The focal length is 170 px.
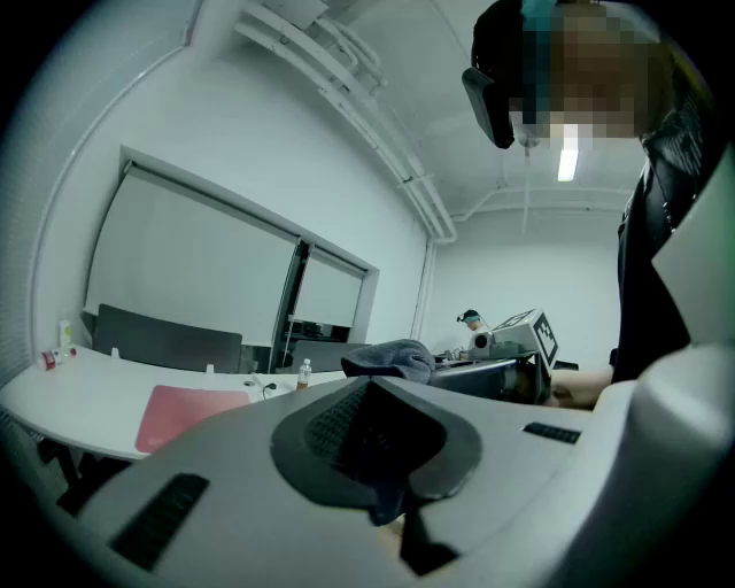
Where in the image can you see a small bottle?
[303, 373]

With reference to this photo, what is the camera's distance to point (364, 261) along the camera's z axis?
5.212 feet

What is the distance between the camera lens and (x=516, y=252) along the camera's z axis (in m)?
2.07

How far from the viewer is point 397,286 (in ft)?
6.63

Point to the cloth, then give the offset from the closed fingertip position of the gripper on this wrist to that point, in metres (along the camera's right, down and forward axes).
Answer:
(391,360), offset (0.014, 0.008, 0.045)

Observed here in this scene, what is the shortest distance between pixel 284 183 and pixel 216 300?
82.7 centimetres

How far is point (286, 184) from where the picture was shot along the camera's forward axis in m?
0.96

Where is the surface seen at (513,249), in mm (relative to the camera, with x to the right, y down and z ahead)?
(2193, -658, 2096)

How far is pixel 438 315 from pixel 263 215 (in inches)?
99.17

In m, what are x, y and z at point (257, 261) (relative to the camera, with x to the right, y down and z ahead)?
(-0.665, -0.199, 0.948)

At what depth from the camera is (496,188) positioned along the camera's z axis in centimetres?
203.2

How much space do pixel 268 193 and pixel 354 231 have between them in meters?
0.74

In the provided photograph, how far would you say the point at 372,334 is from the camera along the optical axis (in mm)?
1734

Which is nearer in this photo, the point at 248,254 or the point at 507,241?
the point at 248,254

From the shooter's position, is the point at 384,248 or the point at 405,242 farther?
the point at 405,242

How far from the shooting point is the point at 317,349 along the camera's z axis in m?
1.11

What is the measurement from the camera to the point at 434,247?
2717 millimetres

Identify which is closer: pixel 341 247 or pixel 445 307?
pixel 341 247

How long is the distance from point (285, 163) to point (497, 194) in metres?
2.92
